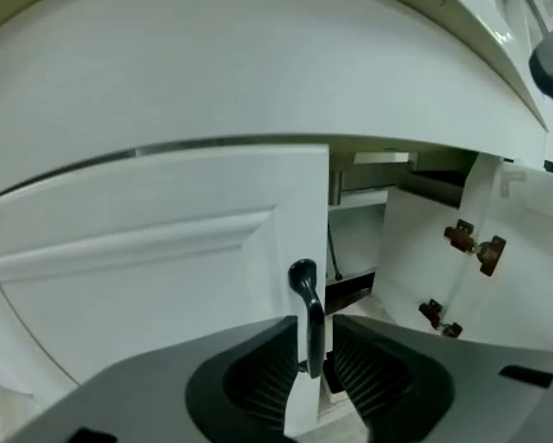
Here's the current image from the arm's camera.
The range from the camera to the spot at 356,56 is 7 cm.
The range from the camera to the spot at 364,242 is 73 cm.
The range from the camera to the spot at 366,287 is 81 cm.
